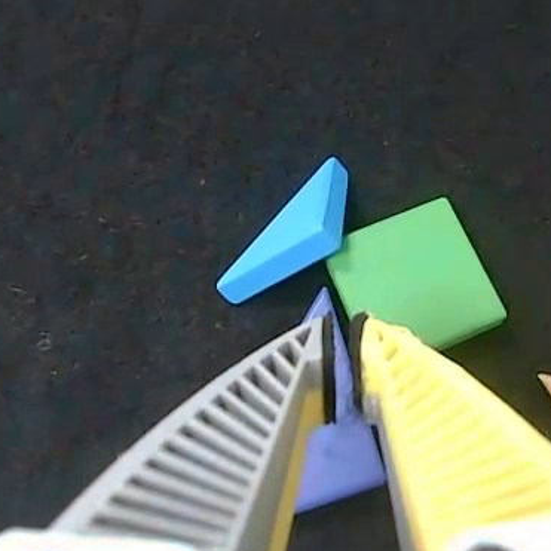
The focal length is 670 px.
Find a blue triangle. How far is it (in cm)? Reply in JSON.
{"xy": [290, 238], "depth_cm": 16.4}
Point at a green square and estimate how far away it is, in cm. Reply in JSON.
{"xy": [416, 272], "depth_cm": 16.7}
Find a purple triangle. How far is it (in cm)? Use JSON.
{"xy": [336, 456], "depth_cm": 14.9}
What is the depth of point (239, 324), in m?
0.17
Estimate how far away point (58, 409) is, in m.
0.16
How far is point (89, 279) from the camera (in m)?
0.18
